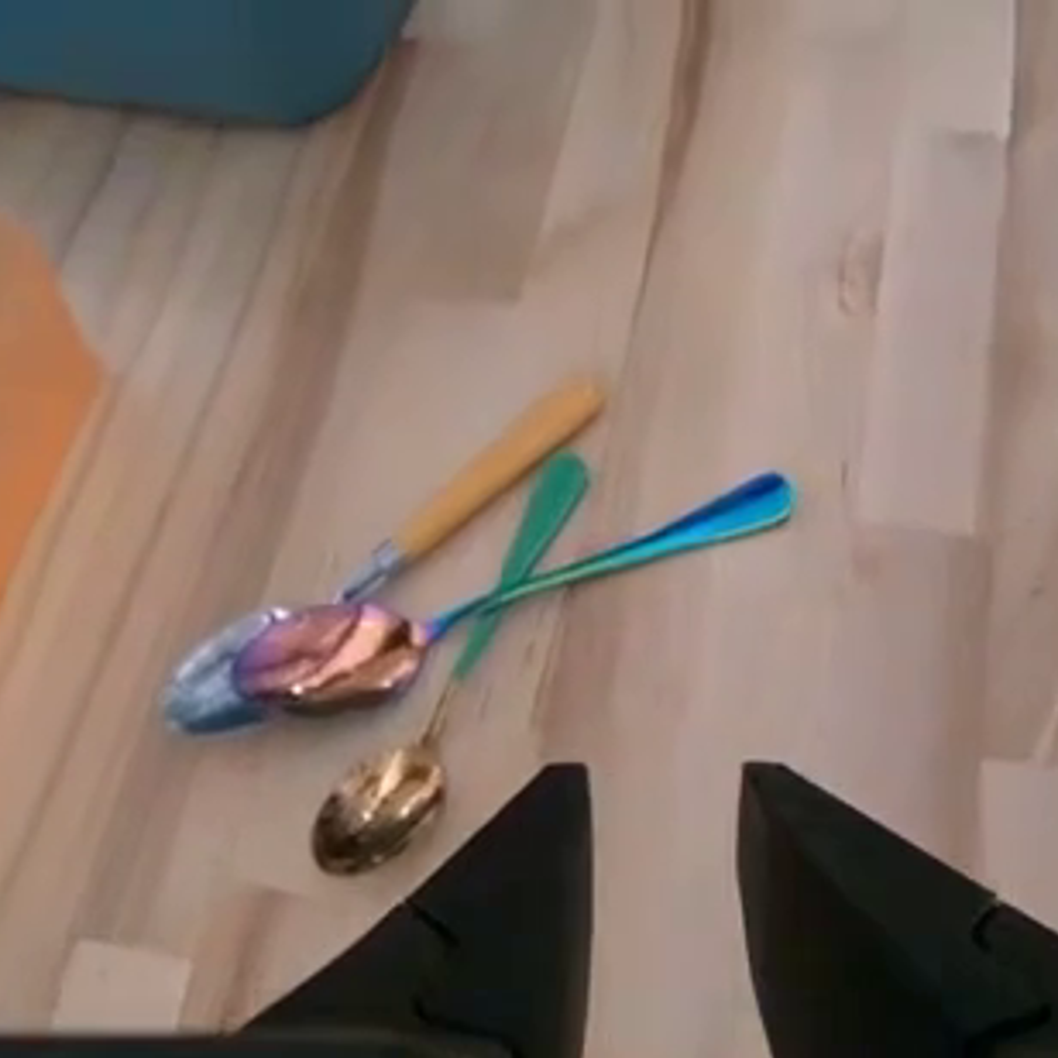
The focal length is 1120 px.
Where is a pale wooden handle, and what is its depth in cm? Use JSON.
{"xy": [486, 479], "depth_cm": 40.6}
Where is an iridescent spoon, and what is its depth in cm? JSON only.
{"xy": [358, 647], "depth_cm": 36.7}
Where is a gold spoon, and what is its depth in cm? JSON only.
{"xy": [376, 815], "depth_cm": 34.4}
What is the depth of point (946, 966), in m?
0.066
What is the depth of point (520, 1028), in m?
0.061
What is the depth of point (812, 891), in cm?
8.2
